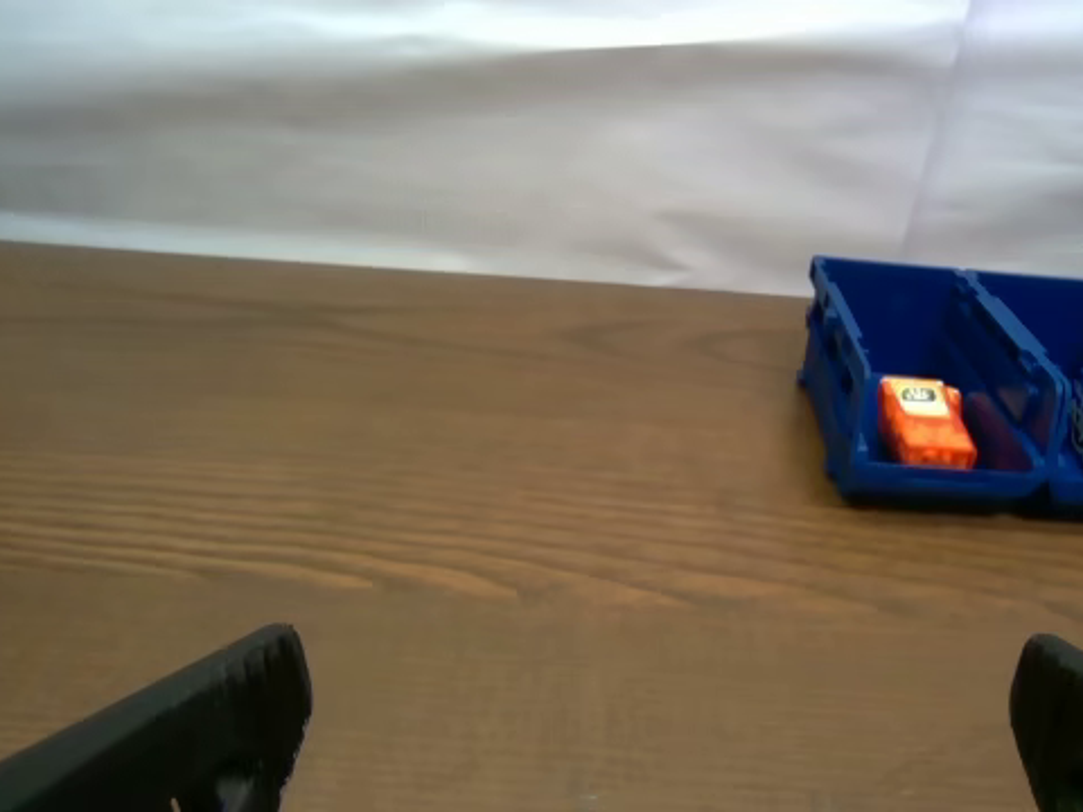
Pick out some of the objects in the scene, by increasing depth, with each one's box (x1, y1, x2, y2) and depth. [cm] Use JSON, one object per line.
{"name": "orange package", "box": [878, 377, 977, 469], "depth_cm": 37.9}
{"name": "blue plastic bin", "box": [799, 257, 1063, 510], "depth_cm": 48.9}

